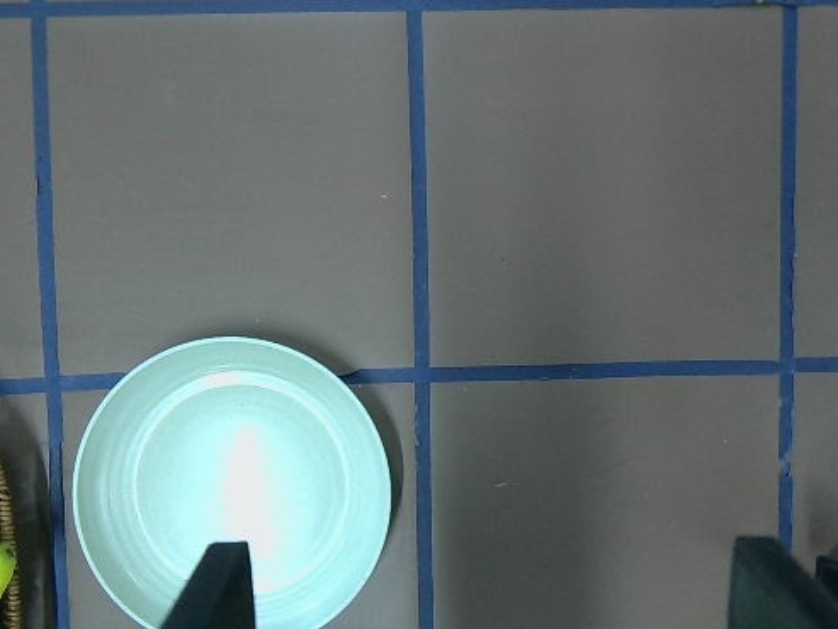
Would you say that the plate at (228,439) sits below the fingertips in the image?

no

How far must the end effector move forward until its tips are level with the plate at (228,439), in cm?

33.9 cm

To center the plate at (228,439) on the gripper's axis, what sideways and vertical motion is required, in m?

0.151 m to the left; 0.082 m down

